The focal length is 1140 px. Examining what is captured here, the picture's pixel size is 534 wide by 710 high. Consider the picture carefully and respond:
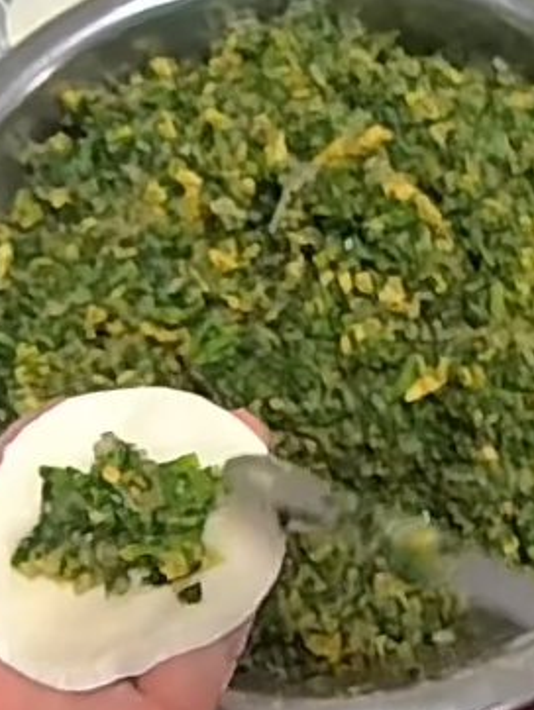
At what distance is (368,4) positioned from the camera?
447 millimetres

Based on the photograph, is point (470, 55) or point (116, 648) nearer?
point (116, 648)

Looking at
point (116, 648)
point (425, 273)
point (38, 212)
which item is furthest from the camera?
point (38, 212)

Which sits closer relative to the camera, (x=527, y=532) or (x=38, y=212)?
(x=527, y=532)

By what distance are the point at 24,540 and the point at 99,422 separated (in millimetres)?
33

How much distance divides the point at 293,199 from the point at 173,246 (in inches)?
1.64

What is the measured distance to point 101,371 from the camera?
1.224 ft

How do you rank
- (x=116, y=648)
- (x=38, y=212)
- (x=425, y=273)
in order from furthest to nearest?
(x=38, y=212) → (x=425, y=273) → (x=116, y=648)

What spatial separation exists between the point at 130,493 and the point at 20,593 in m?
0.03

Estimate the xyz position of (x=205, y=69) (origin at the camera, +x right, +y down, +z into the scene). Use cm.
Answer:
(-2.2, -10.2, 40.9)

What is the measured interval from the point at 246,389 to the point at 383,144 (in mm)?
93

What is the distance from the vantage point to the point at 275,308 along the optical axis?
1.200 feet

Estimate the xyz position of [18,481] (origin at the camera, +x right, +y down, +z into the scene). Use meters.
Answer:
(-0.058, 0.030, 0.267)

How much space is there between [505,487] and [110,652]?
183 mm

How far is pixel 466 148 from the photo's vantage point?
369mm

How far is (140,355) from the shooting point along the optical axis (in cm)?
36.8

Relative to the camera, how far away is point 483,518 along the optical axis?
0.40 metres

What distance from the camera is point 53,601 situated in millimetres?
261

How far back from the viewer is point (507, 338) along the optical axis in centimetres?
37.5

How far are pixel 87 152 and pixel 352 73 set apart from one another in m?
0.10

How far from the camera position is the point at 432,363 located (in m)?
0.36

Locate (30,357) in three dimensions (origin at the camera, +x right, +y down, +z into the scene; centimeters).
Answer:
(-8.0, 0.1, 38.8)

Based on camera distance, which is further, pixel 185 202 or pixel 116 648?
pixel 185 202
